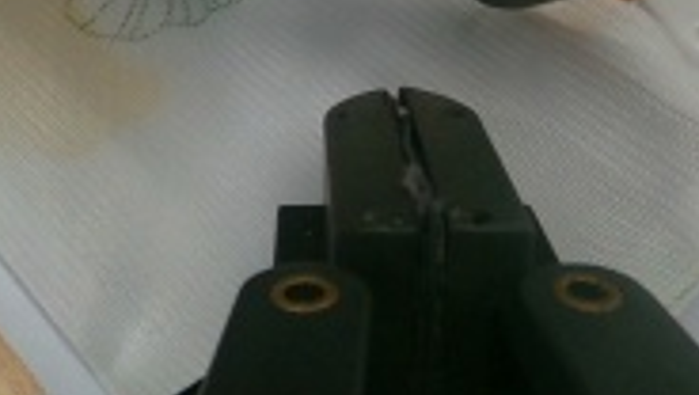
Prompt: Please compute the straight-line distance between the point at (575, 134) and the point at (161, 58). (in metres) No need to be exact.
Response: 0.06

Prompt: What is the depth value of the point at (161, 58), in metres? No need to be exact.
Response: 0.12

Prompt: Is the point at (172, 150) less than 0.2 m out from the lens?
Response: Yes.

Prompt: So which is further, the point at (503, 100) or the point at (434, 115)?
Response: point at (503, 100)

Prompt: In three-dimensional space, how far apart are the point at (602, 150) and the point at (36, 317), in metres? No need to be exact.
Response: 0.08

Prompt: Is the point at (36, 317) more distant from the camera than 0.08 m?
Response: Yes.

